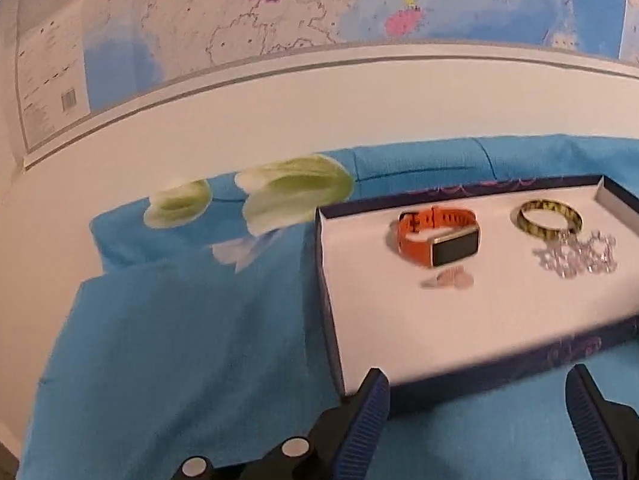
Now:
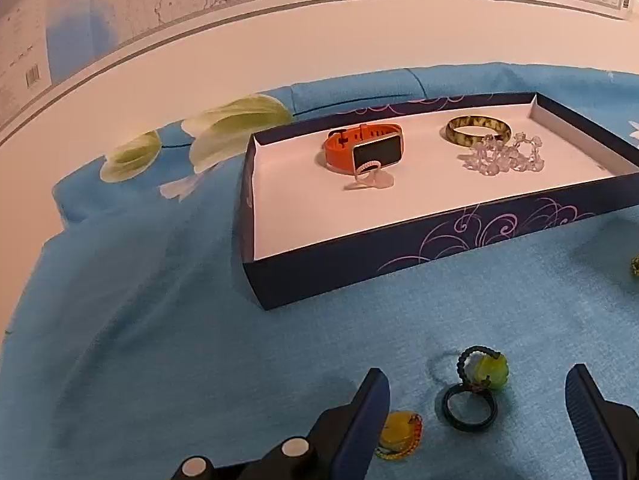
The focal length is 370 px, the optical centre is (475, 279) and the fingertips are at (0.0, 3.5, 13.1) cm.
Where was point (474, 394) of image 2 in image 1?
out of view
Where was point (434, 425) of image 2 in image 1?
out of view
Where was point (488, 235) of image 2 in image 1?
[572, 356]
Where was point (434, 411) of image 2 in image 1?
out of view
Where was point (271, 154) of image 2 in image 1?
[337, 229]
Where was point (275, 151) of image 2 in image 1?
[341, 225]
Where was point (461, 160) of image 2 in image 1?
[536, 256]
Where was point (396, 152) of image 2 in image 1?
[473, 246]
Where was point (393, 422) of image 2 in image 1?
out of view
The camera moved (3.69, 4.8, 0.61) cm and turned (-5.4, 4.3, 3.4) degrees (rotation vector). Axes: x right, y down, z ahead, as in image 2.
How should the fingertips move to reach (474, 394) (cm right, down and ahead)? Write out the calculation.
Match in image 1: out of view, so can't triangulate
Depth: about 14.7 cm
Right of the camera = (x - centre x) * depth / focal length = (474 - 475) * 14.7 / 370 = 0.0 cm
Down from the camera = (y - centre y) * depth / focal length = (394 - 279) * 14.7 / 370 = 4.6 cm
From the fingertips = (right, down, depth) - fingertips = (0.0, 4.6, 14.7) - (0.0, 3.5, 13.1) = (0.0, 1.1, 1.6) cm
Would the fingertips close on that exact spot? maybe
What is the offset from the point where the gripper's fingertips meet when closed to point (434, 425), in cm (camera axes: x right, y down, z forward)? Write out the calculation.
Match in image 1: out of view, so can't triangulate
Depth: about 13.6 cm
Right of the camera: about -1.6 cm
Down from the camera: about 5.7 cm
From the fingertips = (right, down, depth) - fingertips = (-1.6, 5.7, 13.6) - (0.0, 3.5, 13.1) = (-1.6, 2.2, 0.5) cm
Would the fingertips close on that exact spot? no
